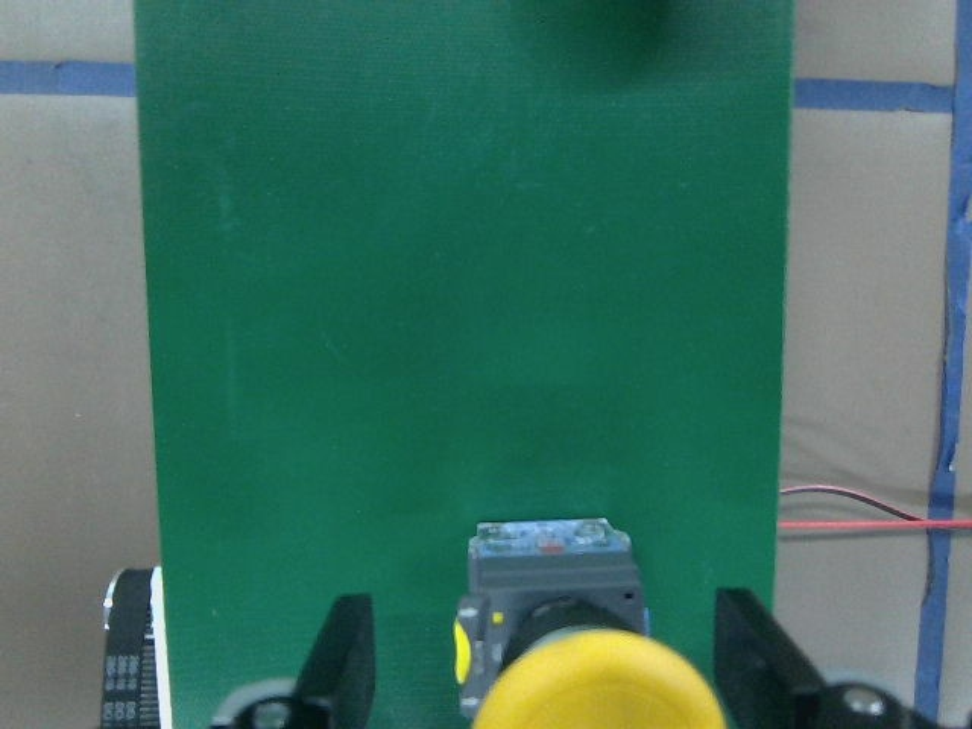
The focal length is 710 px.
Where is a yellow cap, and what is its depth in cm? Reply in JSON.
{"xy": [609, 679], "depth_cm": 13.0}
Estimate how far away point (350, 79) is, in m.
0.158
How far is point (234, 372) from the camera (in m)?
0.162
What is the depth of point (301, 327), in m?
0.162
